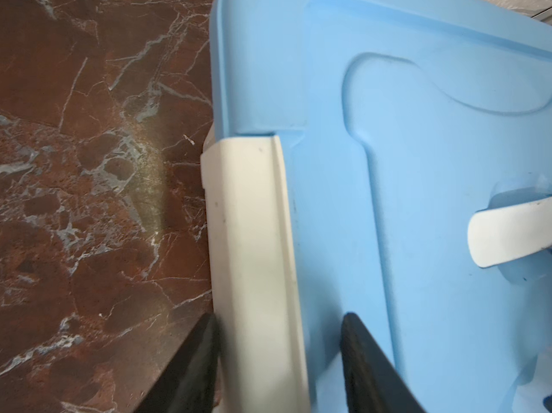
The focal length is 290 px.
the blue lid side relative to gripper (left/right): Right
remaining stroke from fingertips to the blue lid: 2.8 in
